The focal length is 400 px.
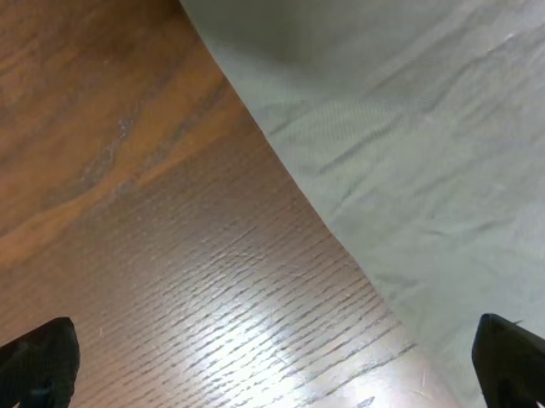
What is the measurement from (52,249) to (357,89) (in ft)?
0.590

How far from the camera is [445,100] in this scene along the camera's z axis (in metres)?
0.191

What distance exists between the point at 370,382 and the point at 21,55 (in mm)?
256

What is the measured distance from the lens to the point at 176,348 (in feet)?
0.744

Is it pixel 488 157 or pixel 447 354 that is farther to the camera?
pixel 447 354

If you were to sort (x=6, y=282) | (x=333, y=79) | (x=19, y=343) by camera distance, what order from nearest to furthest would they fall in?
(x=19, y=343)
(x=333, y=79)
(x=6, y=282)

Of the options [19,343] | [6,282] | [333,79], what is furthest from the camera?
[6,282]

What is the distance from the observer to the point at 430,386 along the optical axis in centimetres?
23.3

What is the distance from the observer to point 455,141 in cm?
19.6

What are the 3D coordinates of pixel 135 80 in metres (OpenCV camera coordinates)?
(-0.068, -0.062, 0.200)

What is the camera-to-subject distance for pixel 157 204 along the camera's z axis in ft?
0.695

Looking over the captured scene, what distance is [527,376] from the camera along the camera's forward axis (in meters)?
0.076

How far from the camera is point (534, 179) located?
0.200 meters

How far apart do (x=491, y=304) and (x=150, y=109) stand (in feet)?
0.686

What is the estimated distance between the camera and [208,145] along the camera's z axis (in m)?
0.207

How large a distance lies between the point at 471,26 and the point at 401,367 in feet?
0.598

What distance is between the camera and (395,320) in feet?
0.737

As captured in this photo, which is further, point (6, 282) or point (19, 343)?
point (6, 282)

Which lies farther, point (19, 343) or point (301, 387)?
point (301, 387)

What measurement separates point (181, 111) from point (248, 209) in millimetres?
61

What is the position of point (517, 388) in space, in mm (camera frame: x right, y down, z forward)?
(49, 37, 80)

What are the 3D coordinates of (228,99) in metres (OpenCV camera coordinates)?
(-0.022, -0.053, 0.203)

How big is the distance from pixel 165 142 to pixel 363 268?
12.4cm
